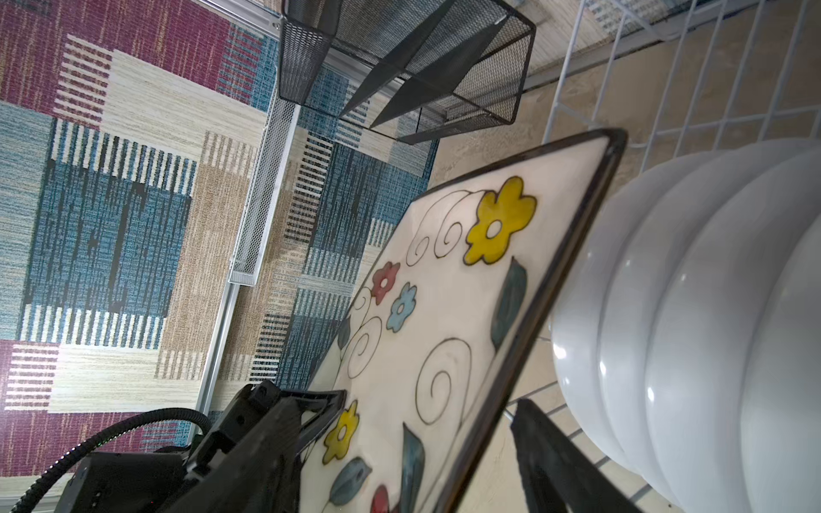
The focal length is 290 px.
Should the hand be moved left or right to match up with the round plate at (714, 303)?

right

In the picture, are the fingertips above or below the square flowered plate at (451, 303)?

below

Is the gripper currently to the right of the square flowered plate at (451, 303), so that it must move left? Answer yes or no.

no

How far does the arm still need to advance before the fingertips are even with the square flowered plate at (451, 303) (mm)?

65 mm

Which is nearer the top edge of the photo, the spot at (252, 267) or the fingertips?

the spot at (252, 267)

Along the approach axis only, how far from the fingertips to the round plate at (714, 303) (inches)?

1.5 in

